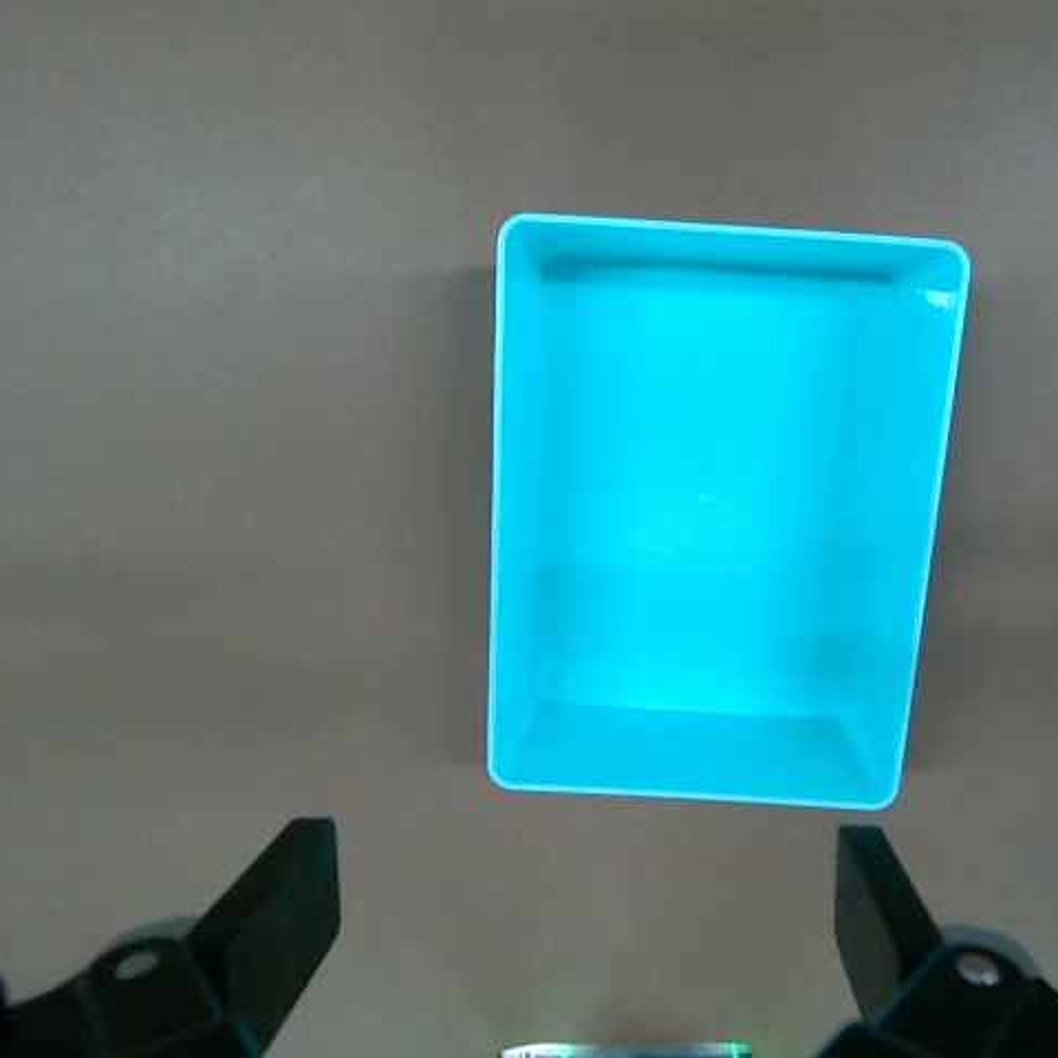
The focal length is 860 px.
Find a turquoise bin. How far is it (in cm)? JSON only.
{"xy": [721, 397], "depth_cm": 53.4}
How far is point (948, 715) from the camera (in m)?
0.578
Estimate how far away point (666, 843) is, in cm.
60.3
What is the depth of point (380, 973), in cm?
63.1
